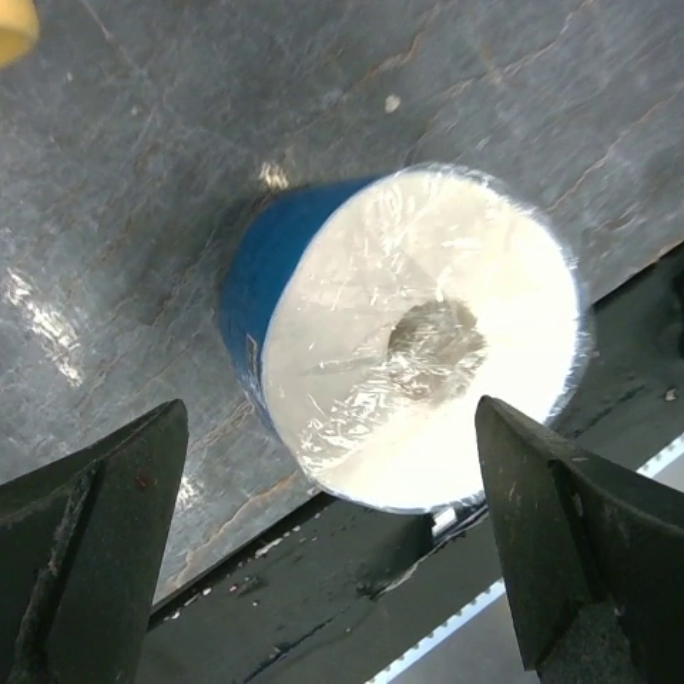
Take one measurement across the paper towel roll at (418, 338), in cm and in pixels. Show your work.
Actual size ≈ 10.7 cm
Edge pixels: (304, 469), (531, 211)
Apparent size = √((531 - 304)² + (469 - 211)²) = 344 px
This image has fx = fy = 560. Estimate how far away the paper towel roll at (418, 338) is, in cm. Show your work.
Depth = focal length × actual size / apparent size = 560 × 10.7 / 344 = 17.4 cm
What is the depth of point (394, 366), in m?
0.171
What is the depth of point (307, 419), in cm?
16.7
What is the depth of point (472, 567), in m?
0.331
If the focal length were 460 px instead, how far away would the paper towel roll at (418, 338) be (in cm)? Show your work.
Depth = focal length × actual size / apparent size = 460 × 10.7 / 344 = 14.3 cm
